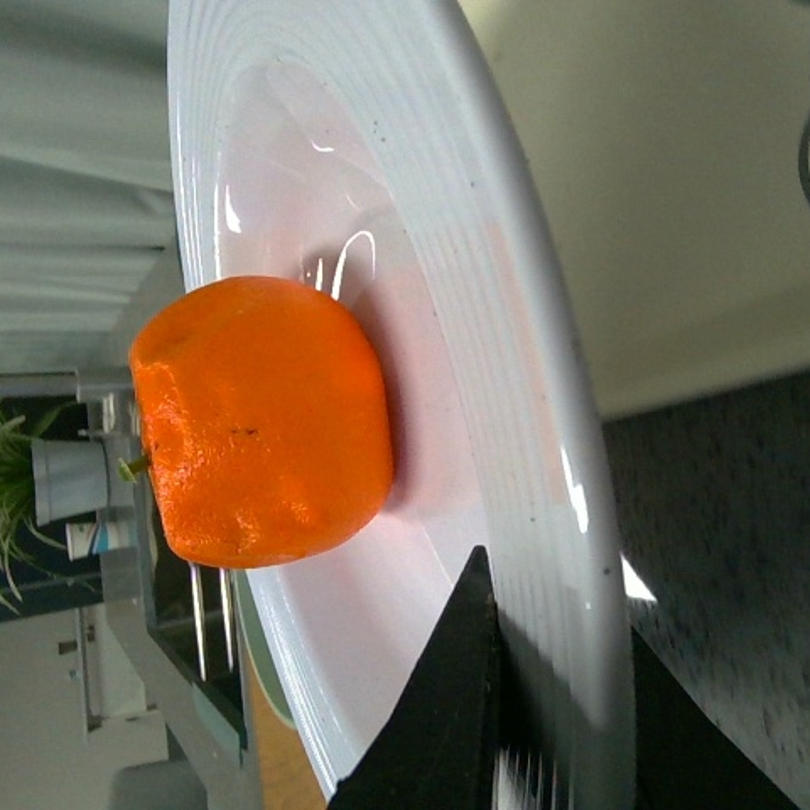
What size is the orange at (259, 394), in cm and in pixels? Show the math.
Real span ≈ 6.5 cm
Endpoints: (241, 278), (286, 561)
Apparent span = √((286 - 241)² + (561 - 278)²) = 287 px
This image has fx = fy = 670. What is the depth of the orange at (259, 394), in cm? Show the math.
Distance = focal length × real span / apparent span = 670 × 6.5 / 287 = 15.2 cm
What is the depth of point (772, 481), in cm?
16.3
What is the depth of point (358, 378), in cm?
15.4
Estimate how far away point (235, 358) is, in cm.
14.1
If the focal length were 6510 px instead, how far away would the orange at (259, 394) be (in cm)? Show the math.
Distance = focal length × real span / apparent span = 6510 × 6.5 / 287 = 147.4 cm
